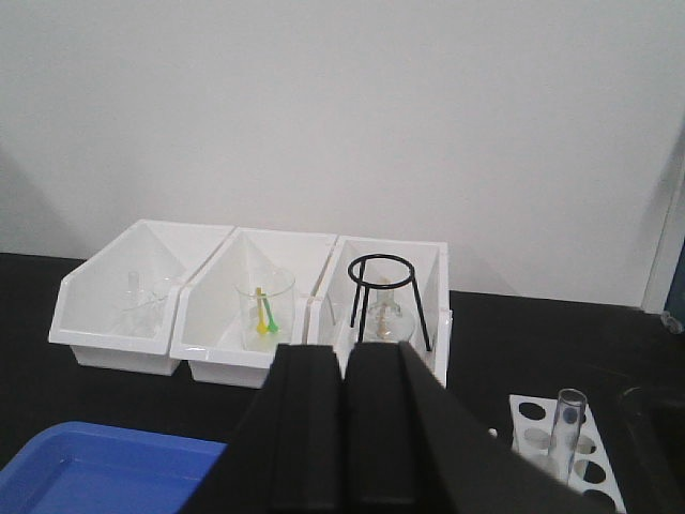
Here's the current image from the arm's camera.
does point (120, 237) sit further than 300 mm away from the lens yes
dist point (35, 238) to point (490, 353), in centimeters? Somewhere around 80.6 cm.
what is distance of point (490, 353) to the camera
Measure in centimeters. Looks like 69.6 cm.
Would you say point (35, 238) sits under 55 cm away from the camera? no
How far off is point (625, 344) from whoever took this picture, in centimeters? Depth: 71.2 cm.
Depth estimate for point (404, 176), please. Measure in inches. It's about 30.4 in away.
